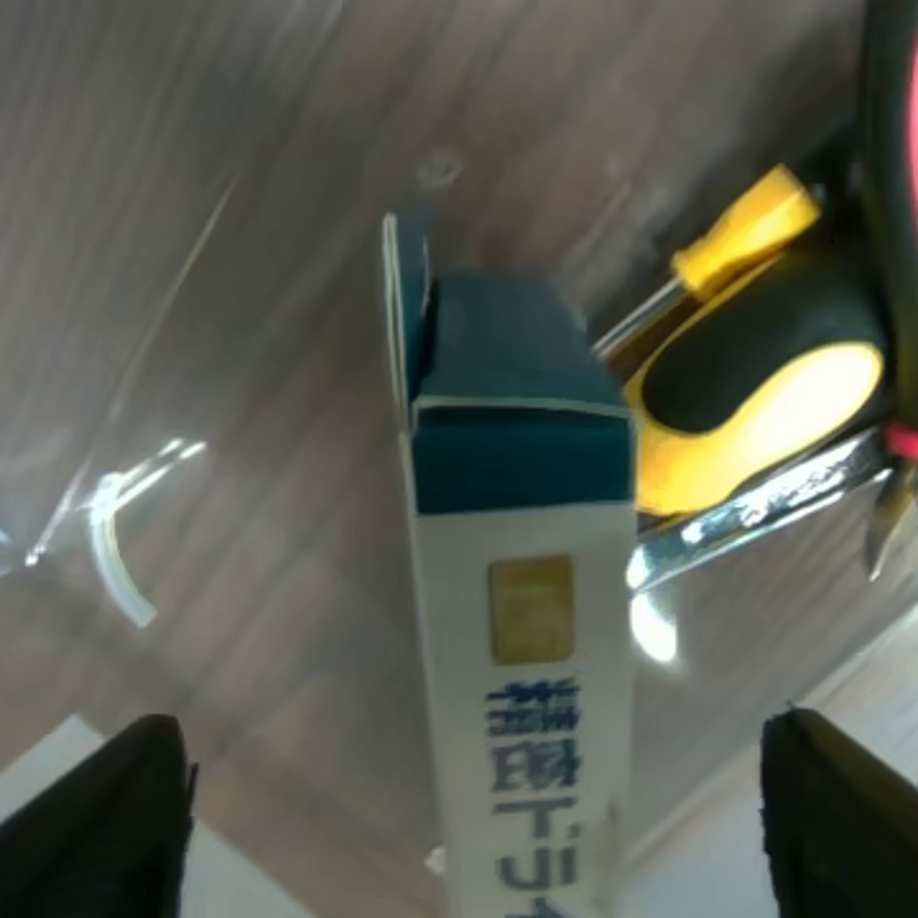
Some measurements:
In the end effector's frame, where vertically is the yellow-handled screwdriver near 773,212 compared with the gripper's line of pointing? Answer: up 5.0 centimetres
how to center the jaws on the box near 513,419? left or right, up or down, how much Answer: right 0.1 centimetres, up 4.3 centimetres
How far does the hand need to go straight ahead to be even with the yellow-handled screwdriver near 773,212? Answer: roughly 6.3 centimetres
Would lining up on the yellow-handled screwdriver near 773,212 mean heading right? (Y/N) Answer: Y
